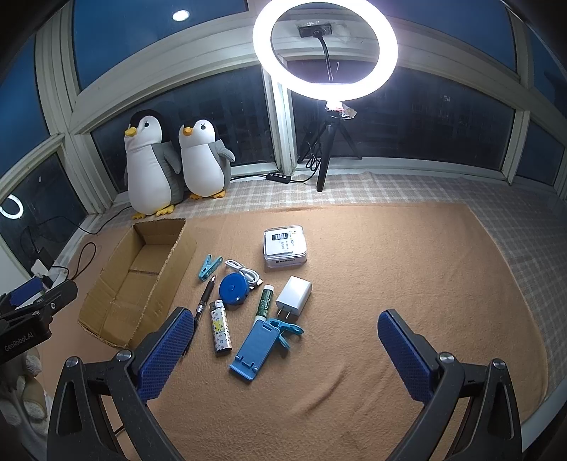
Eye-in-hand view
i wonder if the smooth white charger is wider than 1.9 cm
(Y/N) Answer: Y
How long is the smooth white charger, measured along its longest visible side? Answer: 5.2 cm
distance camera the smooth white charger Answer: 30.2 cm
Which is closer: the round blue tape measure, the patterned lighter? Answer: the patterned lighter
